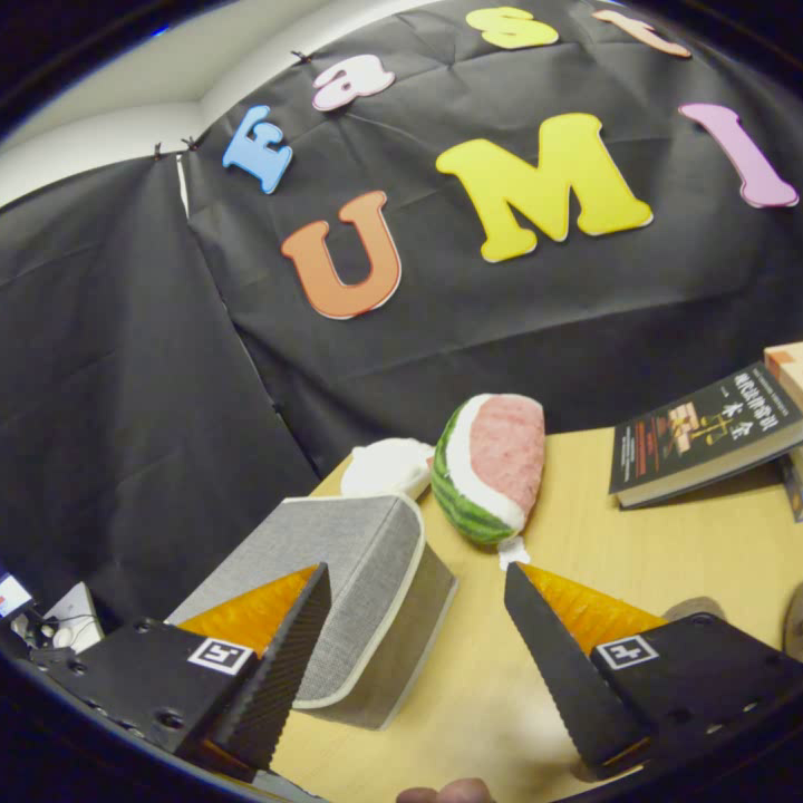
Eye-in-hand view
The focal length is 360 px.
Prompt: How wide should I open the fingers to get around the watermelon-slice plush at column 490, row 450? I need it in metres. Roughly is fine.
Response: 0.14 metres

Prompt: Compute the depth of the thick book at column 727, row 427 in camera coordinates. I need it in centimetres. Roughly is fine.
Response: 33 centimetres

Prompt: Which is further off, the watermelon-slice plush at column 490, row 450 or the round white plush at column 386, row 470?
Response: the round white plush

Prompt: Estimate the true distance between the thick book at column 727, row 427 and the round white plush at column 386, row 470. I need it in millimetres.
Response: 513 millimetres

